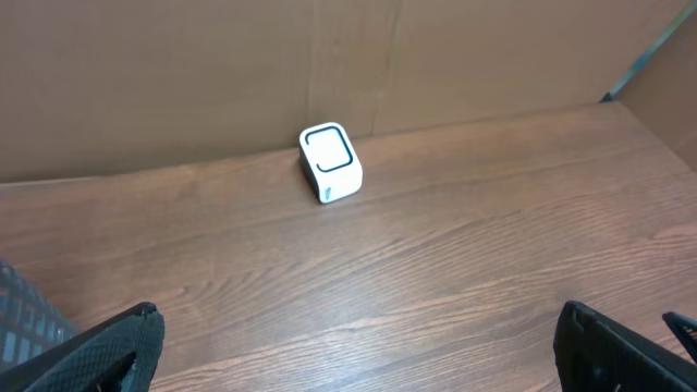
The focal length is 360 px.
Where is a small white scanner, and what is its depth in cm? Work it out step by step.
Pixel: (330, 162)
Edge pixels: (314, 127), (344, 196)
Apparent size = sqrt((344 - 314)**2 + (196 - 127)**2) = 75 px
Actual size ~ 13.9 cm
Distance = focal length * actual size / apparent size = 360 * 13.9 / 75 = 66.7 cm
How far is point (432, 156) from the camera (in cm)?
77.5
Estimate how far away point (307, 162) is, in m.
0.635
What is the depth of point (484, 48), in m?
0.679
